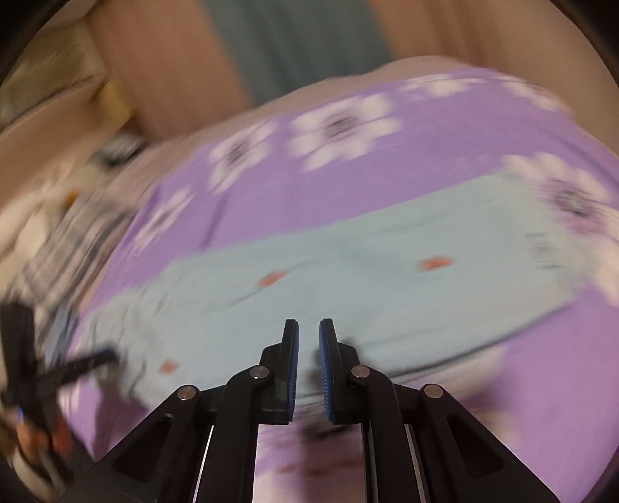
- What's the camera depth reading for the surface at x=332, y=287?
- Roughly 205 millimeters.
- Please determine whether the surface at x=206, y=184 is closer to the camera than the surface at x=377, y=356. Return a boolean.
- False
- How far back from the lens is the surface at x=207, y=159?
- Roughly 625 millimeters.
